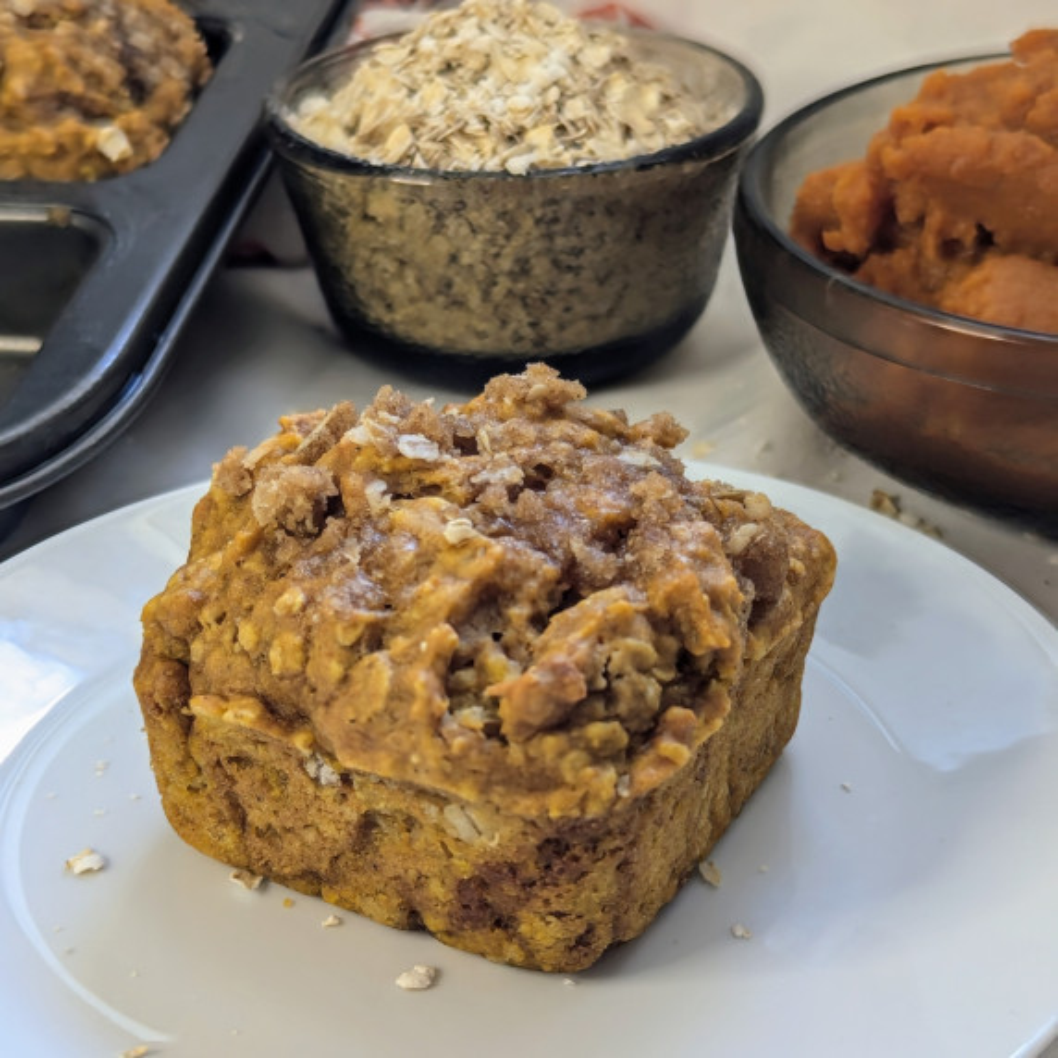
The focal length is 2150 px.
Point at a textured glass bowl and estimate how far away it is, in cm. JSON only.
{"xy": [522, 237], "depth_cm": 40.6}
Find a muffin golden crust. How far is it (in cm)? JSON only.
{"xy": [479, 666], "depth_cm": 27.9}
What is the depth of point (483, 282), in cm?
41.2
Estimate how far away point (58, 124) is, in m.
0.439
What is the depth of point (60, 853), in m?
0.307
